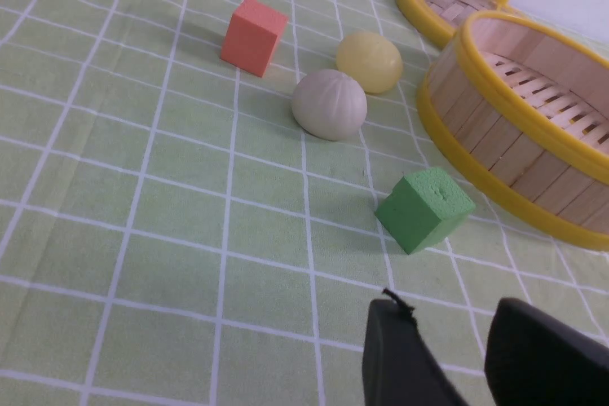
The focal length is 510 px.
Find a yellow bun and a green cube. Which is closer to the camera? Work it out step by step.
Yellow bun: pixel (367, 54), depth ≈ 38.7 cm
Green cube: pixel (427, 206), depth ≈ 28.0 cm
Depths: 28.0 < 38.7
Answer: green cube
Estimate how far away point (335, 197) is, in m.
0.311
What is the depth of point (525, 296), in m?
0.307
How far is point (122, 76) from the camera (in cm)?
32.1
